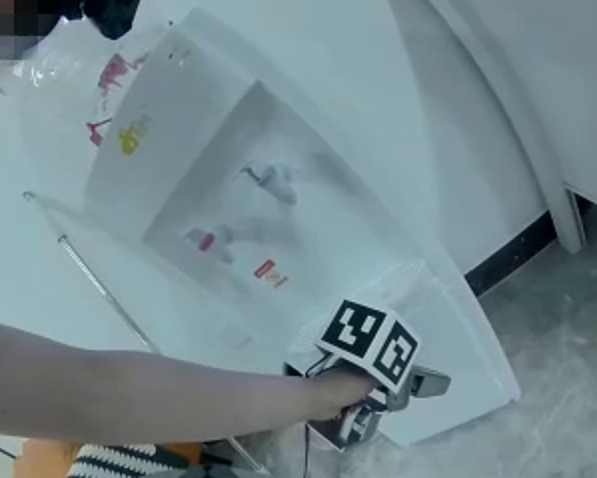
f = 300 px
<question>how far away is the dispenser located at (262, 225) from the camera in this shot
[cm]</question>
<answer>40.7</answer>
<question>is point (334, 259) further away than 30 cm from cam</question>
<answer>yes</answer>
<question>the depth at point (220, 189)? [cm]</question>
<answer>36.8</answer>
<question>What distance is there between point (220, 189) and the dispenser located at (262, 225)? [cm]</question>
<answer>7.4</answer>
<question>What's the camera's distance to point (158, 225)? [cm]</question>
<answer>37.1</answer>
<question>point (350, 375) or point (96, 269) nearer to camera</question>
<answer>point (350, 375)</answer>
